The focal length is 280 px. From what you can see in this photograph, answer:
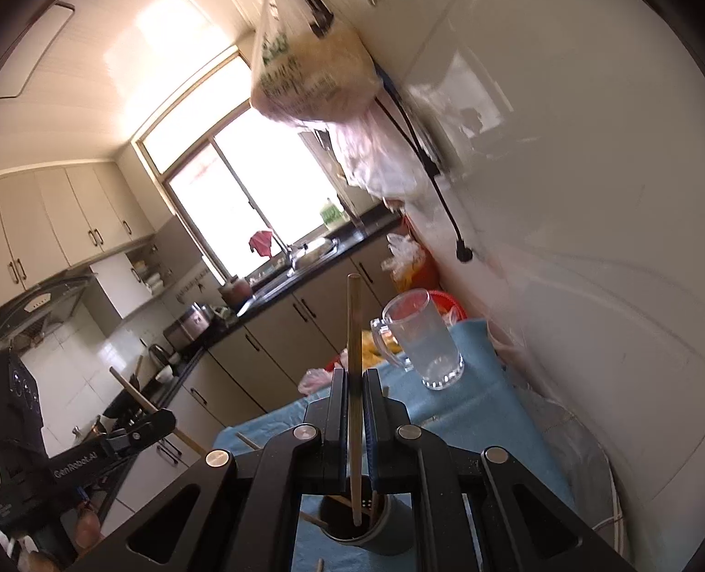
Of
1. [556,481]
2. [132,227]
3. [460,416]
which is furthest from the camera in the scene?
[132,227]

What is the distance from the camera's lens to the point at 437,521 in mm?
42

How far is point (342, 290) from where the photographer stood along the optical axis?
149.9 centimetres

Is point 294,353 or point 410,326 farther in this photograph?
point 294,353

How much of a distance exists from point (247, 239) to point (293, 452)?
84.88 inches

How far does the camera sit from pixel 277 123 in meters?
0.477

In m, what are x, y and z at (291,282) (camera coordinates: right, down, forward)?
(-0.332, -0.019, 1.507)

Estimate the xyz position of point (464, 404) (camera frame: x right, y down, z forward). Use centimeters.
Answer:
(16.7, 17.3, 36.8)

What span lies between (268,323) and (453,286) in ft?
3.381

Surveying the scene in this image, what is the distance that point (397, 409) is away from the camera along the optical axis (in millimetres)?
91

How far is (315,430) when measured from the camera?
7.5cm

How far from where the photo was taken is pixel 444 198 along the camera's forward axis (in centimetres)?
56.4

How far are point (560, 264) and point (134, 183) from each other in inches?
104.76

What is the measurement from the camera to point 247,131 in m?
1.761

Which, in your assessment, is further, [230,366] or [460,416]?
[230,366]

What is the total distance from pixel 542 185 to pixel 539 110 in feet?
0.281

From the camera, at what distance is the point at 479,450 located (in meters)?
0.287

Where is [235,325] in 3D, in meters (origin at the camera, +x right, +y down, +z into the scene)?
(-0.693, 0.228, 1.562)

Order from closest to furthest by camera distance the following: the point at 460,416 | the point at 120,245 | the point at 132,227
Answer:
1. the point at 460,416
2. the point at 120,245
3. the point at 132,227

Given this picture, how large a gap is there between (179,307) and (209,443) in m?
1.316

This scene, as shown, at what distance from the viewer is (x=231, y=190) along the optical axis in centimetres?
190.7

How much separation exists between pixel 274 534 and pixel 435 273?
1.278m

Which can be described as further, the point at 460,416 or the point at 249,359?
the point at 249,359
